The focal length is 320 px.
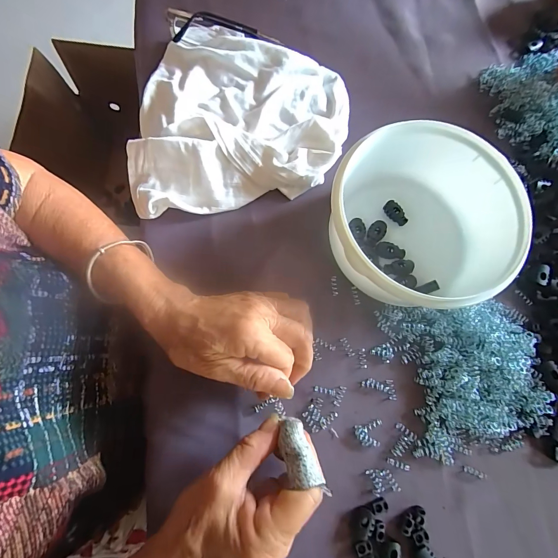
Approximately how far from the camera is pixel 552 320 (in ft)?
1.006

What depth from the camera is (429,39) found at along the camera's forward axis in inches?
15.33

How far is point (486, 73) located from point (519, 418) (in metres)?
0.388

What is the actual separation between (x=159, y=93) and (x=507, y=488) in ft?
1.631

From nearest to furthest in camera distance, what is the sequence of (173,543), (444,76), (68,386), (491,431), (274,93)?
1. (173,543)
2. (68,386)
3. (491,431)
4. (274,93)
5. (444,76)

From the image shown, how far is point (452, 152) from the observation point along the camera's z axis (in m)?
0.294

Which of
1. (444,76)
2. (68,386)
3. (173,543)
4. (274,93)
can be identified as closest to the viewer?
(173,543)

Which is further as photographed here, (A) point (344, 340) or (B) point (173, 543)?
(A) point (344, 340)

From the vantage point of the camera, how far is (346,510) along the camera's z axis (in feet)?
0.867

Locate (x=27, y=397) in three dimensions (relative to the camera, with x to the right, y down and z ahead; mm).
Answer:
(-170, 80, 214)

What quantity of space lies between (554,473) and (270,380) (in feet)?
0.912

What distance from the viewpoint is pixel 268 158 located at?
0.312 metres

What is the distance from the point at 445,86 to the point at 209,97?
0.285 meters

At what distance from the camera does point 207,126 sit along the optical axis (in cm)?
30.7

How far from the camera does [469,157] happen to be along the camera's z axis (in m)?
0.290

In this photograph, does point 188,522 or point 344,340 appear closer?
point 188,522

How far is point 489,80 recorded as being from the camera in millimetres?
379

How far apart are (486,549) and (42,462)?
0.347 metres

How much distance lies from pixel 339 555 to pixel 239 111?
41.0cm

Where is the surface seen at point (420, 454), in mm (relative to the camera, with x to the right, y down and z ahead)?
(124, 153, 277)

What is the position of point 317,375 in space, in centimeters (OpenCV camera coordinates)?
(3.5, 8.8, 28.9)

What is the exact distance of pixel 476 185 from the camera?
30.1 centimetres
